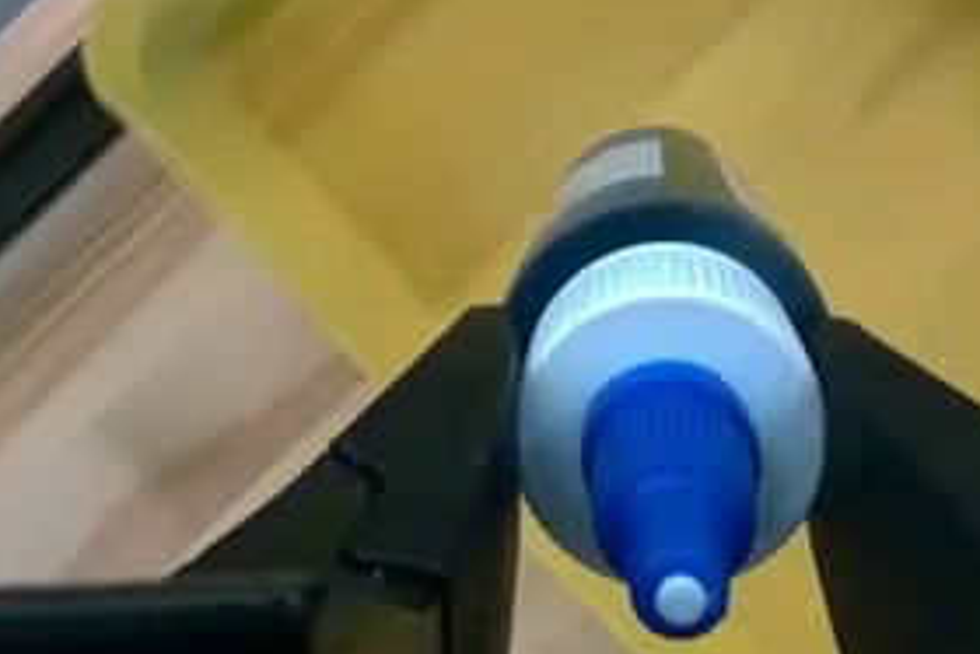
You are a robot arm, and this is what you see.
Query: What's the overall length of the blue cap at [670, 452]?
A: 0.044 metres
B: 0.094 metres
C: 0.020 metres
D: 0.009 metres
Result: C
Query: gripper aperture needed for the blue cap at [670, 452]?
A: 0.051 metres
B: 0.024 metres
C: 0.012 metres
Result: C
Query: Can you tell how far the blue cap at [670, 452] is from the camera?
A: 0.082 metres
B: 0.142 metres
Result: A
